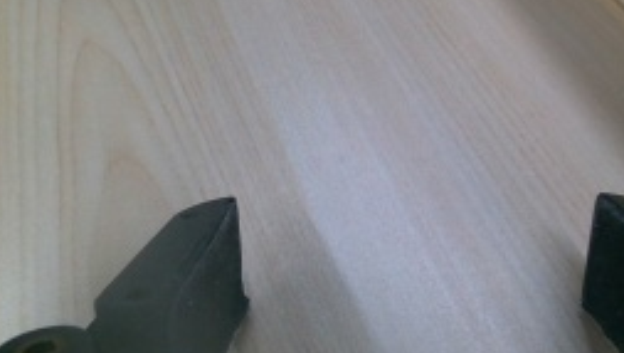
what's the real distance the surface at (x=366, y=45) to the surface at (x=242, y=255)
[cm] A rough figure will do. Number only.
Answer: 7
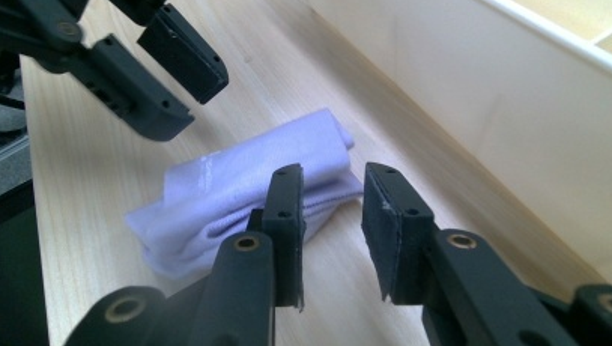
what's the real distance the surface at (x=155, y=155) to the surface at (x=17, y=161)
[cm] A rough figure will do. Number only.
Answer: 121
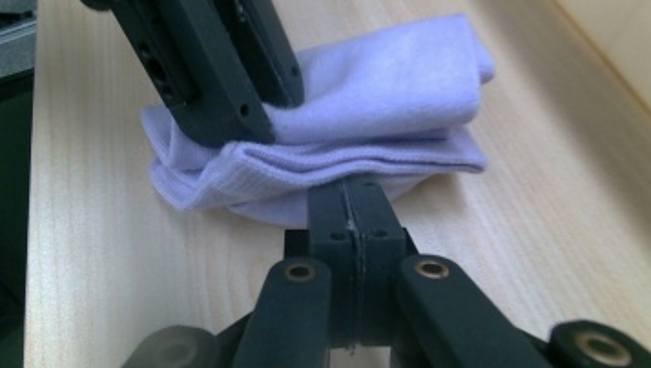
what's the real distance the surface at (x=620, y=328) to the surface at (x=485, y=153)
[cm] A rough figure will do. Number only.
Answer: 6
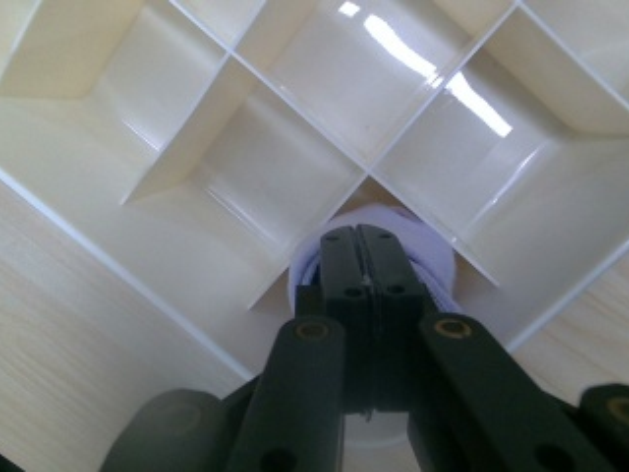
what's the real distance the surface at (x=620, y=40) to the surface at (x=572, y=170)
[cm] A rough figure will do. Number only.
Answer: 6
